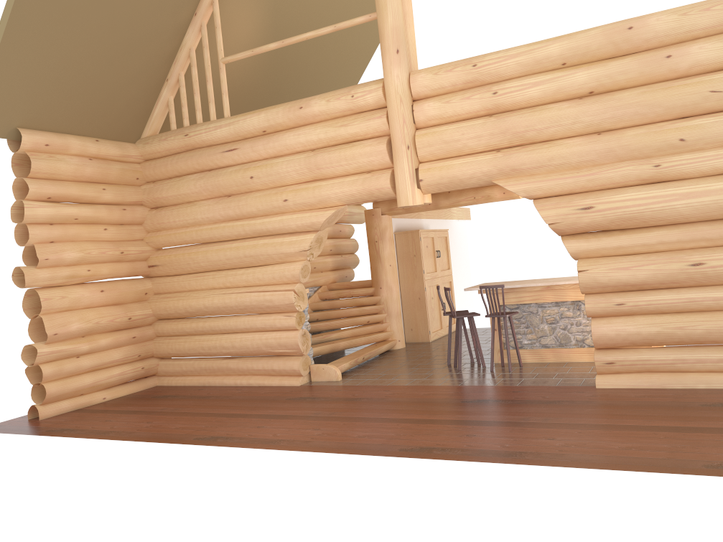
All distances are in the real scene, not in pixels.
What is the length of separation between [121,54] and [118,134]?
149cm

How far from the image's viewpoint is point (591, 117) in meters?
7.93

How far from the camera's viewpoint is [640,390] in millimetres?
7684

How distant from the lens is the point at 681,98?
24.4 ft

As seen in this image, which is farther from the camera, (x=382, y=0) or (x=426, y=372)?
(x=426, y=372)

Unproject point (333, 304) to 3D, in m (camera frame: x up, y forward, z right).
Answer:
(-0.67, 12.95, -0.57)

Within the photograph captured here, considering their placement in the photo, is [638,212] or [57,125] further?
[57,125]

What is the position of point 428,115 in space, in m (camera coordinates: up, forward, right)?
(2.19, 8.95, 0.95)

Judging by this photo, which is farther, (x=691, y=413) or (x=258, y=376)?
(x=258, y=376)

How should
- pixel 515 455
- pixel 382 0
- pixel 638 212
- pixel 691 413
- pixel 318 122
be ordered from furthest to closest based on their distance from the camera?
1. pixel 318 122
2. pixel 382 0
3. pixel 638 212
4. pixel 691 413
5. pixel 515 455

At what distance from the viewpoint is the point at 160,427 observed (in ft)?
27.1

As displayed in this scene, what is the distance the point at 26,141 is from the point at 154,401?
439 centimetres

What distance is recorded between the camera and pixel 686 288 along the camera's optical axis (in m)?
7.62

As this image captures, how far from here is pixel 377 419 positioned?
754 centimetres

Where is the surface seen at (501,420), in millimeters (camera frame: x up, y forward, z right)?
(-1636, 6976, 1534)

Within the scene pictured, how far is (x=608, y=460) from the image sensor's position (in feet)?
17.7

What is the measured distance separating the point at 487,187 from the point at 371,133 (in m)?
3.38

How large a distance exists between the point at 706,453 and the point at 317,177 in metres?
6.50

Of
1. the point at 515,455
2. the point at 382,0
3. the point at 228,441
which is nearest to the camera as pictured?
the point at 515,455

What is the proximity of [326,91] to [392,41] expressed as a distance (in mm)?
6481

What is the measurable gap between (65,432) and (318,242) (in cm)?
452

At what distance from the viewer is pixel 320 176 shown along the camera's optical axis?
9841 millimetres

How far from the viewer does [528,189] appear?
8.36 metres
